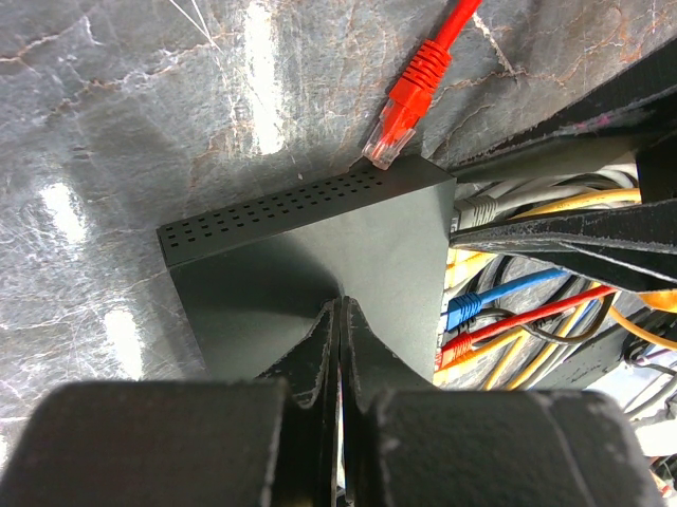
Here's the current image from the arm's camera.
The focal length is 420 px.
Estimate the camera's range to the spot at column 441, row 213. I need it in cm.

about 15.3 centimeters

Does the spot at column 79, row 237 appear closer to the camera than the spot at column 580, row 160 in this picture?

yes

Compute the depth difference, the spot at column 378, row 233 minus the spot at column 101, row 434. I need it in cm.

about 11.2 centimeters

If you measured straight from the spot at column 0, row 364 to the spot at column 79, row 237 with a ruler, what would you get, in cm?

about 5.2 centimeters

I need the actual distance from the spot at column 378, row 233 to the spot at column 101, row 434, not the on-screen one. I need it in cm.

about 11.8 centimeters

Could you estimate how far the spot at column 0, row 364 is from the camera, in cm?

about 13.0 centimeters

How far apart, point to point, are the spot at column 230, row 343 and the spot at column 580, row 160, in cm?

about 14.0 centimeters

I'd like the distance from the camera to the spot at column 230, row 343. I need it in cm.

about 13.6 centimeters

